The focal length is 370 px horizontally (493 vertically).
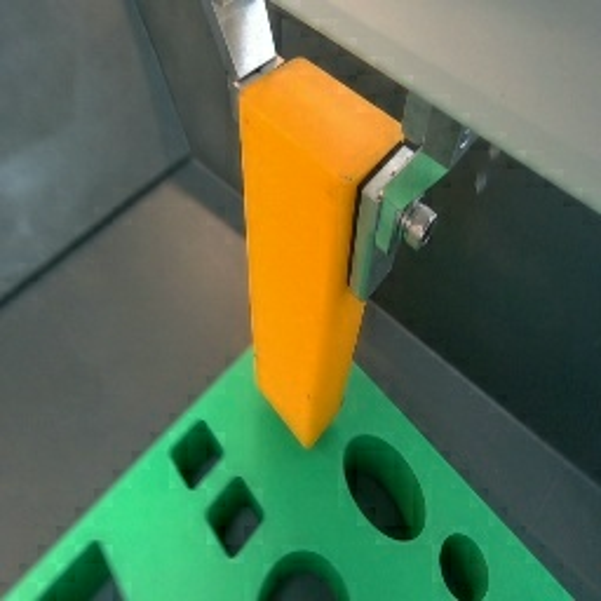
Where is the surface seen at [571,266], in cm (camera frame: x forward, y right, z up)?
(23.8, 18.2, 1.7)

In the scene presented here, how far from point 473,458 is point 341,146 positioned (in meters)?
0.243

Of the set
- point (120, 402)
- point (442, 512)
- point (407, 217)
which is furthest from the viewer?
point (120, 402)

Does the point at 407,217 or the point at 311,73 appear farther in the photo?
the point at 311,73

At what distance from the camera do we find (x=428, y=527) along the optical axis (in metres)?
0.209

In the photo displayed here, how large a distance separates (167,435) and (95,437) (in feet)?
0.293

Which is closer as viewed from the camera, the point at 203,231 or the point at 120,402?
the point at 120,402

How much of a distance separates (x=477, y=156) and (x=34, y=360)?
1.239 feet

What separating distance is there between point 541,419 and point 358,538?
0.572 ft

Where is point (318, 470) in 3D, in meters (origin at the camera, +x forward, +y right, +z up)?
(0.225, 0.015, -0.079)

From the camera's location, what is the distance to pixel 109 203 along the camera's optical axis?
39.7 centimetres

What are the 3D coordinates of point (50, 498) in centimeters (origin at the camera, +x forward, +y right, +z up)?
(26.2, -17.5, -10.8)

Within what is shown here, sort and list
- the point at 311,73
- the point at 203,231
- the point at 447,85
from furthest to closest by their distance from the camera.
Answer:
the point at 203,231, the point at 311,73, the point at 447,85

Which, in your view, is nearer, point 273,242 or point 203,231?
point 273,242

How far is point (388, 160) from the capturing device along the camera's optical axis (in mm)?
111

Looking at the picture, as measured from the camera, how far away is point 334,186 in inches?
4.19

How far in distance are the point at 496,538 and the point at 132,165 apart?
422mm

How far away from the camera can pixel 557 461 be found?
0.277 m

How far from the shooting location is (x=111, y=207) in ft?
1.305

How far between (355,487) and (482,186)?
0.607 feet

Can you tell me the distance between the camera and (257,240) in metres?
0.151

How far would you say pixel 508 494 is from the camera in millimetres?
266

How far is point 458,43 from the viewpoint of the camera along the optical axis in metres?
0.068
